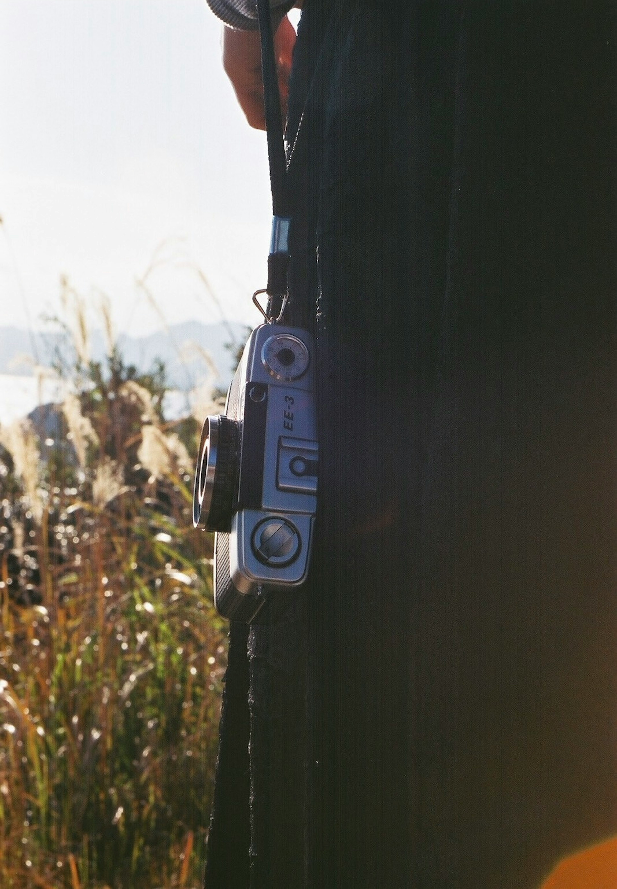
Operator: I'd like the real length of the vintage film camera, please. [cm] Answer in JSON.
Robot: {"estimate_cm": 10.9}
Operator: How far away from the viewer does the vintage film camera sit? [cm] Answer in JSON.
Robot: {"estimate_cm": 45.7}
